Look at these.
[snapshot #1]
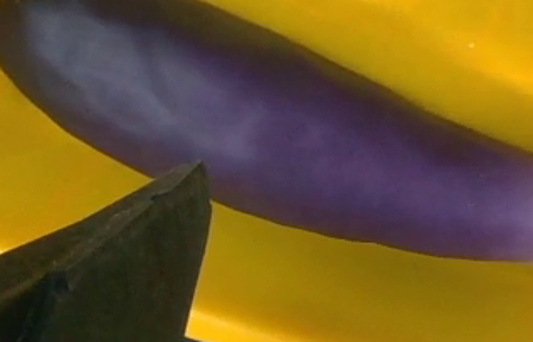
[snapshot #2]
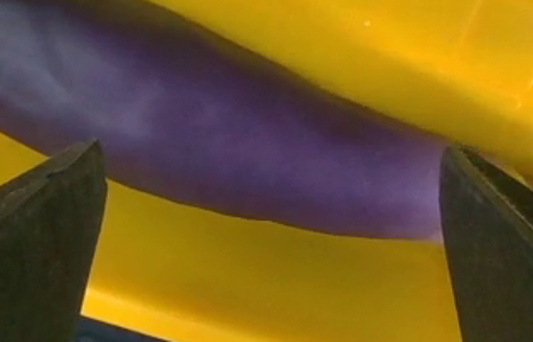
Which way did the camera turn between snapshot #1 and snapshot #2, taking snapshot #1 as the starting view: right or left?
right
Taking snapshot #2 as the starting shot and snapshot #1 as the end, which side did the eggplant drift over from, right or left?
left
